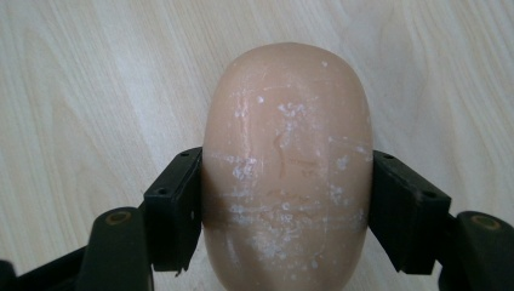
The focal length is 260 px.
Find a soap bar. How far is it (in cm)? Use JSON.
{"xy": [287, 165], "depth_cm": 7.2}
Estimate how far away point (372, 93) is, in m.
0.14
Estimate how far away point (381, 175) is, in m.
0.08
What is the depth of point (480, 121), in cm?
13.4
